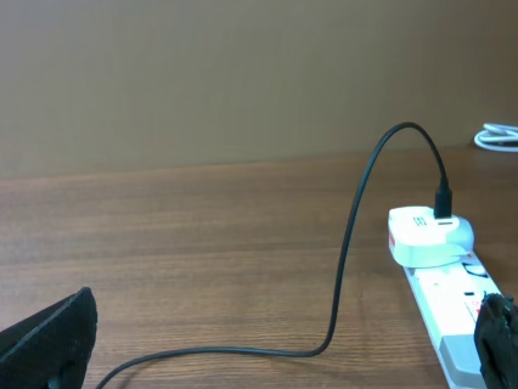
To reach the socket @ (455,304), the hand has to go right.
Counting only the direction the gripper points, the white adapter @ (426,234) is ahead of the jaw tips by 21 centimeters.
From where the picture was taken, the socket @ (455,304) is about 30 centimeters away.
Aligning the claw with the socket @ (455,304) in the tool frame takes 13 centimeters to the right and 15 centimeters down.
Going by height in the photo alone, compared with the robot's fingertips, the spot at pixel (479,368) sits lower.
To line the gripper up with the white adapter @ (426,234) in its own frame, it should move 12 centimeters to the right and 12 centimeters down.
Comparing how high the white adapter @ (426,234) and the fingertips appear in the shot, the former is higher.
